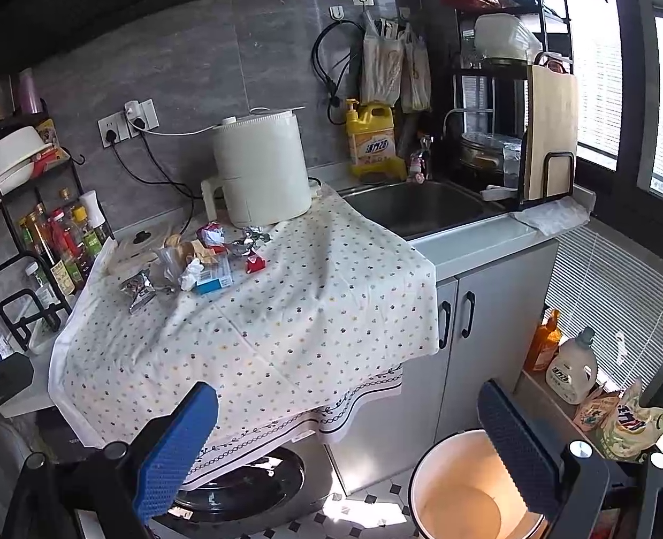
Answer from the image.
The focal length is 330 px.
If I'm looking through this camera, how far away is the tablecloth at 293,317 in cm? The depth is 47.8 centimetres.
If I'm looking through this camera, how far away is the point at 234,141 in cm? The depth is 64.4 centimetres.
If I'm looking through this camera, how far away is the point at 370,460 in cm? The depth is 84.9 centimetres.
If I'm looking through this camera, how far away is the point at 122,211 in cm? The depth is 82.9 centimetres.
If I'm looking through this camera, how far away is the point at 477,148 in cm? The depth is 73.8 centimetres.
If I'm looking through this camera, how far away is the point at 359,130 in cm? The depth is 88.8 centimetres.
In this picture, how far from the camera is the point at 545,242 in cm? Maybe 63.9 centimetres.
